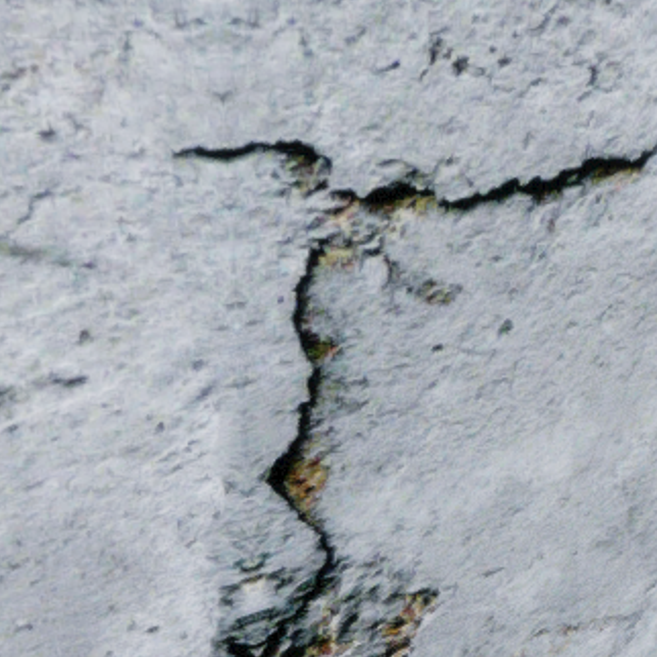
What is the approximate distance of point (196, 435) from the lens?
1359 mm

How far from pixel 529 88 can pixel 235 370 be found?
85cm

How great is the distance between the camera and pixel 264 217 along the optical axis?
1.25 meters

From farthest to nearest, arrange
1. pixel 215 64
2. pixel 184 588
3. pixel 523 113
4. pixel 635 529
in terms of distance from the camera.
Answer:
1. pixel 635 529
2. pixel 184 588
3. pixel 523 113
4. pixel 215 64

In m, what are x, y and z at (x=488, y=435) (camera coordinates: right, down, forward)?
(0.41, 0.28, 1.73)

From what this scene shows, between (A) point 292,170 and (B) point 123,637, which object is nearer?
(A) point 292,170

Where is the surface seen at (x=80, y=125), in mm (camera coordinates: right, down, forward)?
(-410, -334, 1052)

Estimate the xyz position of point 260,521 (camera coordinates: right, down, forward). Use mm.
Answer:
(-163, 448, 1514)

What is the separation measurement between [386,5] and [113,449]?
3.27ft

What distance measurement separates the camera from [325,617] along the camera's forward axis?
5.66 ft

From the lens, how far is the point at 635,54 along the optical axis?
1.47m

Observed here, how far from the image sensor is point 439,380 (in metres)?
1.58

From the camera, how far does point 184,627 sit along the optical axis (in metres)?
1.54

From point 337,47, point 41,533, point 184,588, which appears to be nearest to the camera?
point 337,47

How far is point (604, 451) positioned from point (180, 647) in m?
1.29

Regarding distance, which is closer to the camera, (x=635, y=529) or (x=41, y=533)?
(x=41, y=533)

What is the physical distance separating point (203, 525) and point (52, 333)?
57cm

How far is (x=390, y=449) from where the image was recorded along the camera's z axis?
1602 millimetres

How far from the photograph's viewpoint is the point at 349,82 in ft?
4.00

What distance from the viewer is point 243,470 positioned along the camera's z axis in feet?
4.73

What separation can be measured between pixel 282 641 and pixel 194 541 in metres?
0.45

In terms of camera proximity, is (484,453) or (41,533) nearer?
(41,533)

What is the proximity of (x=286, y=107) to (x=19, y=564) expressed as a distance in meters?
1.05
